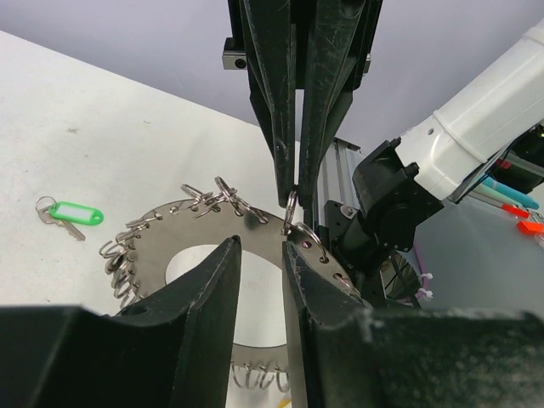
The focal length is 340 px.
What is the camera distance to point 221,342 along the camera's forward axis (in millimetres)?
98

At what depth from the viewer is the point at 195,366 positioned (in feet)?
0.22

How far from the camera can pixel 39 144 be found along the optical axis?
38.0 cm

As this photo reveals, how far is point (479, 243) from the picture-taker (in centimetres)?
58.3

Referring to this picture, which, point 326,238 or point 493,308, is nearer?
point 326,238

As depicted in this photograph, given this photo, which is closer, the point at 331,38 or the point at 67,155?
the point at 331,38

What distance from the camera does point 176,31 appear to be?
54.2cm

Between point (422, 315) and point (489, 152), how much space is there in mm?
322

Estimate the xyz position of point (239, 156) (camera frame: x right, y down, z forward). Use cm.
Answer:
(-4.7, -7.7, 50.6)

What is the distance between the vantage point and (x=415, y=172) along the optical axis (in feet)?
0.99

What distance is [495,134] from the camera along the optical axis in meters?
0.28

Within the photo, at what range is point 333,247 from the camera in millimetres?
411

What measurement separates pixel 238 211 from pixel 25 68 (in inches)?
19.80

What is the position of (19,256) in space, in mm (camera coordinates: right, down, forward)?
(-215, 41, 283)

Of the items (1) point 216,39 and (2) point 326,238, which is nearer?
(2) point 326,238

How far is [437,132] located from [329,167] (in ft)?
0.95

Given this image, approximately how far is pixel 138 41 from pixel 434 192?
1.704ft

